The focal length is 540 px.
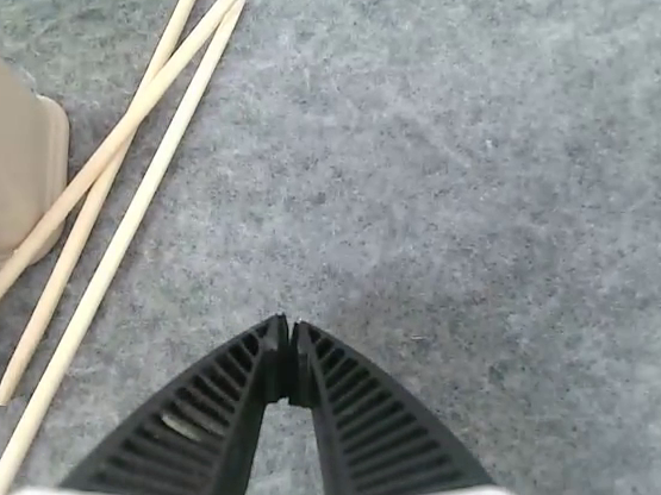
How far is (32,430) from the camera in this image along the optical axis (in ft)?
0.55

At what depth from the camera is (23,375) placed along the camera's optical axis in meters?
0.18

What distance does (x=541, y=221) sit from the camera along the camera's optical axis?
0.579 feet

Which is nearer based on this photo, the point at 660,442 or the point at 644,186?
the point at 660,442

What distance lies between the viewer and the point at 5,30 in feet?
0.78

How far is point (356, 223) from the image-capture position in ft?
0.60

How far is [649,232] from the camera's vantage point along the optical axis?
171 mm

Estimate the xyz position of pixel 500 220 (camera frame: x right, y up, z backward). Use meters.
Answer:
(0.056, 0.009, -0.178)

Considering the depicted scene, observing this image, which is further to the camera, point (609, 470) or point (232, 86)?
point (232, 86)

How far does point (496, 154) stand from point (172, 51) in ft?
0.45

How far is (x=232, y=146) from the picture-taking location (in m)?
0.20

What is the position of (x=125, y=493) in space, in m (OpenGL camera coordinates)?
(-0.030, -0.036, -0.078)

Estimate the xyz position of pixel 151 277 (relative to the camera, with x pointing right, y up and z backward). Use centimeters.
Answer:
(-6.1, -1.0, -18.4)

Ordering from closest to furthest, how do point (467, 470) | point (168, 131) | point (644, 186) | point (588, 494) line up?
point (467, 470), point (588, 494), point (644, 186), point (168, 131)

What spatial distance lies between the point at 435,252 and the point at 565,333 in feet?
0.15

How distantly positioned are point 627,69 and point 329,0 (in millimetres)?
117

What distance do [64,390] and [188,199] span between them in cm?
7.5

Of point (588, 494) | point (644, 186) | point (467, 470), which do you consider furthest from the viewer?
point (644, 186)

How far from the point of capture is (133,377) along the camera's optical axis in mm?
172

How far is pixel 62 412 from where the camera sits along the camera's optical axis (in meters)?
0.17

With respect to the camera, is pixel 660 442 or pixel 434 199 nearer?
pixel 660 442

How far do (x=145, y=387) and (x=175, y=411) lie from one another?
7.9 cm

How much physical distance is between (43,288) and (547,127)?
7.25 inches
